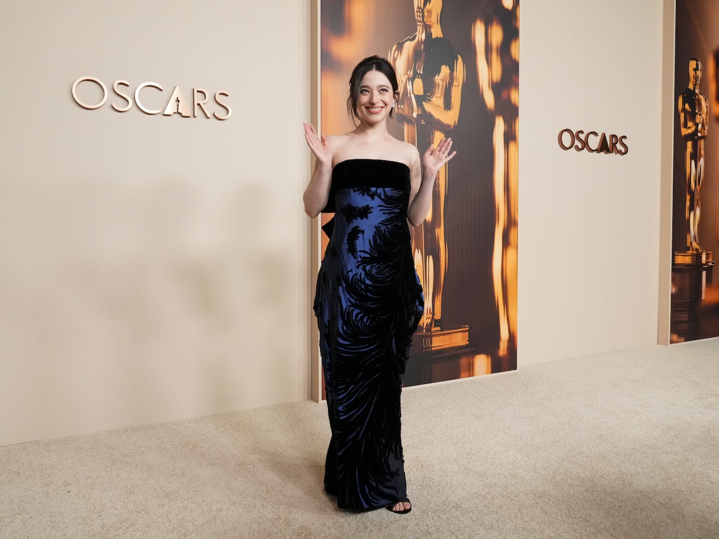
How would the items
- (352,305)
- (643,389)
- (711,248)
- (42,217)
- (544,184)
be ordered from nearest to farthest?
(352,305)
(42,217)
(643,389)
(544,184)
(711,248)

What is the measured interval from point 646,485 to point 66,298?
8.82 ft

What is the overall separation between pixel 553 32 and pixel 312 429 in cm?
324

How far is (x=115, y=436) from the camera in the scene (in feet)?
8.98

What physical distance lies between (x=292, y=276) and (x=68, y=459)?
4.64ft

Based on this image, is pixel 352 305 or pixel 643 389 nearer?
pixel 352 305

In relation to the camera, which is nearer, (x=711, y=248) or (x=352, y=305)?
(x=352, y=305)

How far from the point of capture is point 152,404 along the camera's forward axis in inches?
115

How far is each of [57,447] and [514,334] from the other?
284 centimetres

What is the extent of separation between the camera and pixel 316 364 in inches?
128

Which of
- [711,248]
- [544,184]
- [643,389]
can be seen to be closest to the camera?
[643,389]

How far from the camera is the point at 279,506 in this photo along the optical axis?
202cm

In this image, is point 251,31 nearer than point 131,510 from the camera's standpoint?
No

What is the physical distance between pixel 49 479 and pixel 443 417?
6.06ft

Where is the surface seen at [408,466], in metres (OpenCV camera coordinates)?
(0.21, 0.84, 2.35)

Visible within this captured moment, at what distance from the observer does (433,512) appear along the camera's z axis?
1967 millimetres

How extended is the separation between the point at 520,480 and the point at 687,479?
67cm

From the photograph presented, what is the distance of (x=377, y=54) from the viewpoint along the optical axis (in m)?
3.27

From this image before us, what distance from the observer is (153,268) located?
9.45 ft

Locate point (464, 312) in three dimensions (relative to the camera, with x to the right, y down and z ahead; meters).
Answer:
(0.70, 0.29, 3.70)

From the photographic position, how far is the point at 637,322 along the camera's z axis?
15.1 feet

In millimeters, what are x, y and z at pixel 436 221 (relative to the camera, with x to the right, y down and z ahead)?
(497, -312, 3556)

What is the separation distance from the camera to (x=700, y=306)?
15.8 ft
